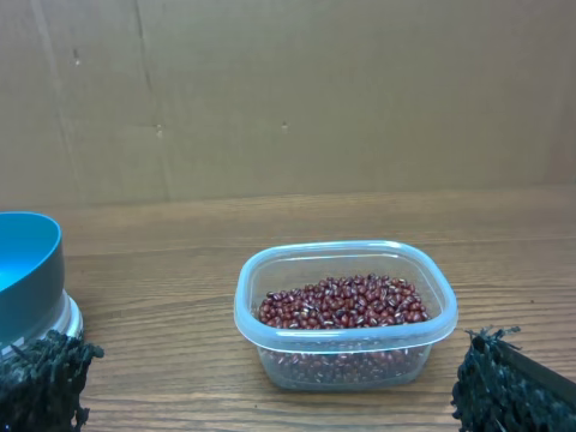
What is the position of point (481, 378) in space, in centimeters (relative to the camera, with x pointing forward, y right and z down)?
(8.9, 4.4, 3.7)

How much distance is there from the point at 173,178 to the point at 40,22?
27.5 cm

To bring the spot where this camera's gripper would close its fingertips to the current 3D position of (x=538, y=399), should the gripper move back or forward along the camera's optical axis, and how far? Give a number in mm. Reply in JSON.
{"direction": "back", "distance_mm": 24}

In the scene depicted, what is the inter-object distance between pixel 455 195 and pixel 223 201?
36.3 centimetres

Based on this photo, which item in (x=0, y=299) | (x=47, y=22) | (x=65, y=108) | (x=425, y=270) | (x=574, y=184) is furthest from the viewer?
(x=574, y=184)

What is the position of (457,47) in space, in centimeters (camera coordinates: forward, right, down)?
(54.4, 23.6, -23.5)

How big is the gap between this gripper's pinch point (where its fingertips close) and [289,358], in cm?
18.2

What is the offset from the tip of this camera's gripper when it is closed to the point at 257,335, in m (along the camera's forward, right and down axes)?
(0.162, -0.017, 0.044)

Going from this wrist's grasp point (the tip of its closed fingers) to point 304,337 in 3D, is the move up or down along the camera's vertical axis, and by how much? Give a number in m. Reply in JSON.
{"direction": "down", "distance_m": 0.044}

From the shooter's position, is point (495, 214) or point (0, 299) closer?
point (0, 299)

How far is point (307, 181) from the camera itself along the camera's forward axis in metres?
0.628

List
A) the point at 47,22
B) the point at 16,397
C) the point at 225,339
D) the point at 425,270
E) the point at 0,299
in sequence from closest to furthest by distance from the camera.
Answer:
the point at 16,397
the point at 0,299
the point at 425,270
the point at 225,339
the point at 47,22

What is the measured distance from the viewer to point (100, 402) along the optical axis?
29.2 centimetres

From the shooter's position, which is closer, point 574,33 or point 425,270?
point 425,270

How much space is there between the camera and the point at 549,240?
47.7 cm

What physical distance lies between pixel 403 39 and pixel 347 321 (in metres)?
0.419

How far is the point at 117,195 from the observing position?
628 millimetres

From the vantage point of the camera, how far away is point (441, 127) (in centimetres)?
59.4

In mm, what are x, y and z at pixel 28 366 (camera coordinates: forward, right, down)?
(73, -50, 29)

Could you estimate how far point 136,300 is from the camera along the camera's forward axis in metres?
0.401

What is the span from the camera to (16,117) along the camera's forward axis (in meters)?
0.568

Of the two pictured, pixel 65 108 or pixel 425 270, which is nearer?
pixel 425 270

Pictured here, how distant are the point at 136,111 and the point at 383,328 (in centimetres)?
48.4

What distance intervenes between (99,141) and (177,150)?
0.120m

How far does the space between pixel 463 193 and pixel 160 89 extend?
19.12 inches

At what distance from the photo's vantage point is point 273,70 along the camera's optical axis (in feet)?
1.804

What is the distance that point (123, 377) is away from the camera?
31.2 centimetres
